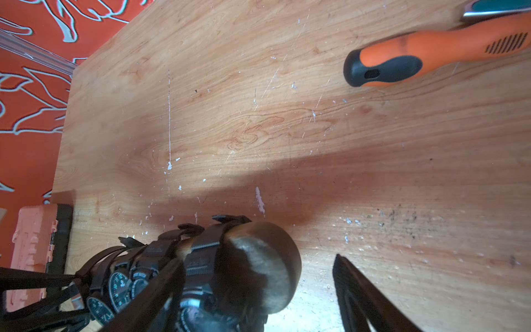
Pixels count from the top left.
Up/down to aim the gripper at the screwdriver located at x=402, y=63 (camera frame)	Up.
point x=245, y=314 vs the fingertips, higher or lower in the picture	Lower.
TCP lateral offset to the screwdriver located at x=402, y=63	10.6cm right.
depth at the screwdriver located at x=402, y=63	13.9cm.
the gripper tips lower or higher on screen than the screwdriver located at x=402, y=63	Lower.
